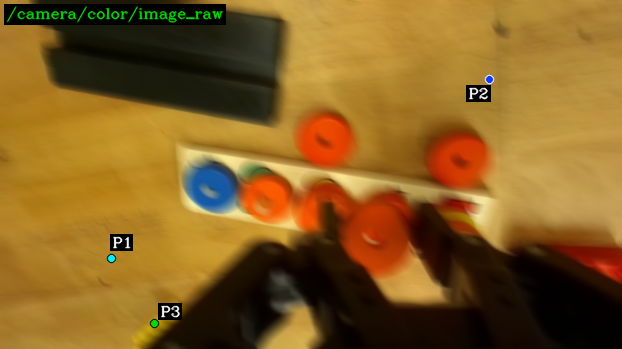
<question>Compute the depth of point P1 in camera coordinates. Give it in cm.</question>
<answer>33.0</answer>
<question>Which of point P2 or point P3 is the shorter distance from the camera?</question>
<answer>point P2</answer>
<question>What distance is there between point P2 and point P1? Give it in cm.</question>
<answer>34.1</answer>
